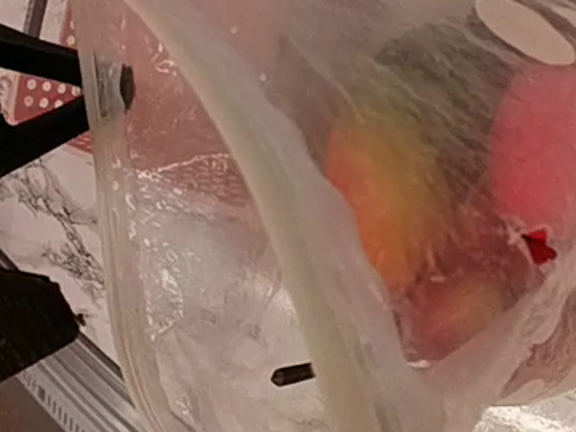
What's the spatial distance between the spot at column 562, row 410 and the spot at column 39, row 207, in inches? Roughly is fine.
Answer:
21 inches
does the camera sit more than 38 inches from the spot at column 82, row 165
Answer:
no
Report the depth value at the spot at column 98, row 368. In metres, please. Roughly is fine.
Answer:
0.51 metres
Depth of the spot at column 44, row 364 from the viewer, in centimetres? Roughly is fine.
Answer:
57 centimetres
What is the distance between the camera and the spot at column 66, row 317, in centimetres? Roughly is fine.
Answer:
10 centimetres
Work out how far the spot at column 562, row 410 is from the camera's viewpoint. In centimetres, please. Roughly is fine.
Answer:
28 centimetres
